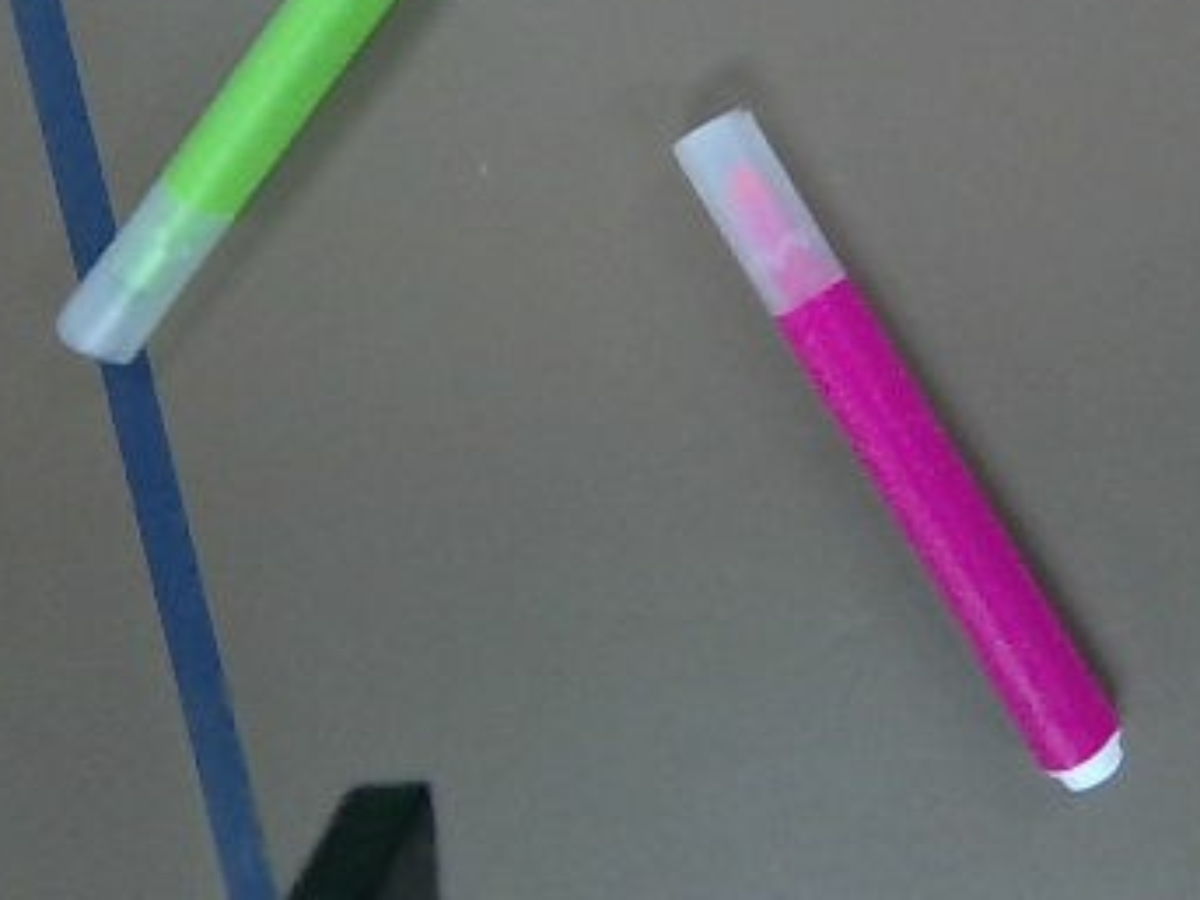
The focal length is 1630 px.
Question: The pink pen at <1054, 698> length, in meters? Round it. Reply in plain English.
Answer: The span of the pink pen at <1054, 698> along its longest direction is 0.13 meters.

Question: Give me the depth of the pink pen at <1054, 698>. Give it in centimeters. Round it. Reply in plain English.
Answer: Measured from the camera, the pink pen at <1054, 698> is 28 centimeters away.

